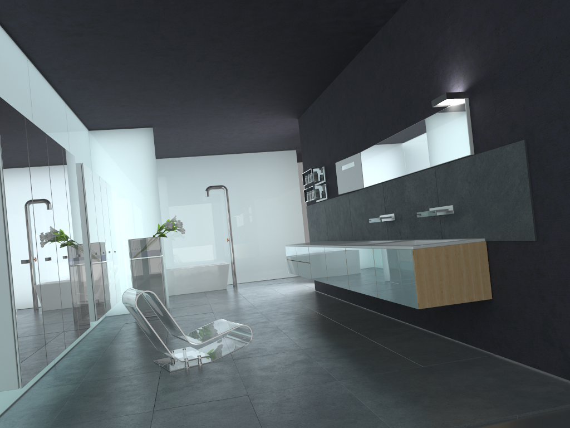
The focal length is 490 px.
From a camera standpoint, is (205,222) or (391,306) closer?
(391,306)

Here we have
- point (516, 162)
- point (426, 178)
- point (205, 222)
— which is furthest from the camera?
point (205, 222)

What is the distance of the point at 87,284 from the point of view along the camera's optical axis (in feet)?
22.5

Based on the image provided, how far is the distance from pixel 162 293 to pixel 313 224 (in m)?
3.36

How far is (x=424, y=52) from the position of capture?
17.4ft

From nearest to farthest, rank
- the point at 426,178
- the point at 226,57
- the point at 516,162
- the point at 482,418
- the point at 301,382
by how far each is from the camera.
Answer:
1. the point at 482,418
2. the point at 516,162
3. the point at 301,382
4. the point at 426,178
5. the point at 226,57

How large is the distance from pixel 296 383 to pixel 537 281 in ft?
7.09

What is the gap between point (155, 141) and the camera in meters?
11.7

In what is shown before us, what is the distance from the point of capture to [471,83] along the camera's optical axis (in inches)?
178

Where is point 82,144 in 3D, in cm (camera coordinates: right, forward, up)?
(-377, 917, 150)

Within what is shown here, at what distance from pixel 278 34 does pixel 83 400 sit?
4.65m

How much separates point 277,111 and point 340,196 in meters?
2.63

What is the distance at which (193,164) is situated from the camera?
14.2 metres

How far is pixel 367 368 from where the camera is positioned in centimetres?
454

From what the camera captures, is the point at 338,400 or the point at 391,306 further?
the point at 391,306

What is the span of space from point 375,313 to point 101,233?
4.48m

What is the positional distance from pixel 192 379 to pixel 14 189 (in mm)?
2322

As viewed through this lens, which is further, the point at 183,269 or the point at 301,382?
the point at 183,269

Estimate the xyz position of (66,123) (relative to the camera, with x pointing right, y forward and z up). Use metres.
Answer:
(-3.53, 7.98, 1.64)

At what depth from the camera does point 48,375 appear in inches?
215

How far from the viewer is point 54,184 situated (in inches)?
204

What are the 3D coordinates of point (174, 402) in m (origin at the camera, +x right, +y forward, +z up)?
(-0.92, 4.12, -1.48)

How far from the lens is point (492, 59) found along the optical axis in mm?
4212
